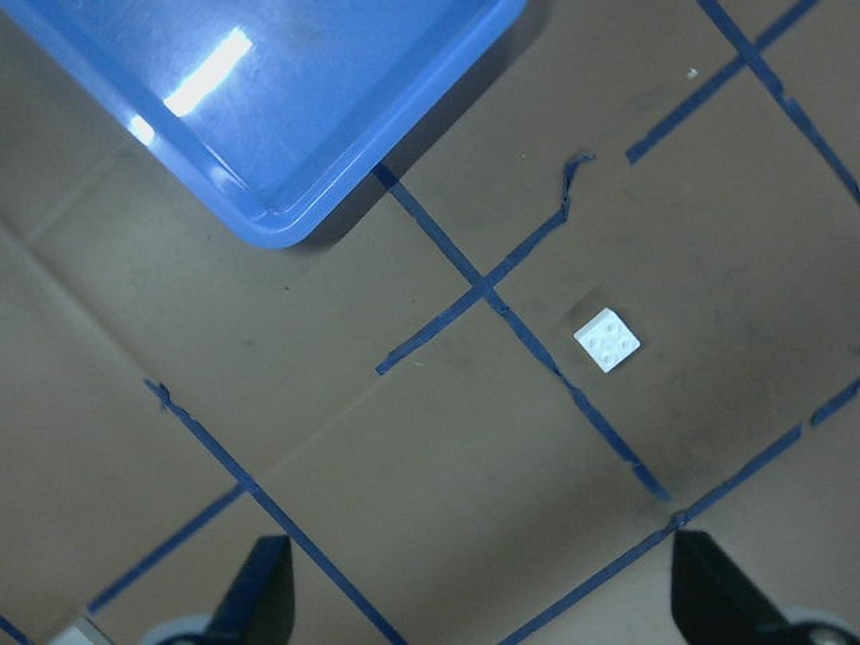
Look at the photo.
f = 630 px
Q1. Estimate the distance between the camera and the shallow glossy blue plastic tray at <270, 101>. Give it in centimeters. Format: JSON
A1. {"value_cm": 44.1}

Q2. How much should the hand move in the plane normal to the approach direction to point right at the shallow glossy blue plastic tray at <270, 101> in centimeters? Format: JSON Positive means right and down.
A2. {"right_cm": -12.7, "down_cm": -18.2}

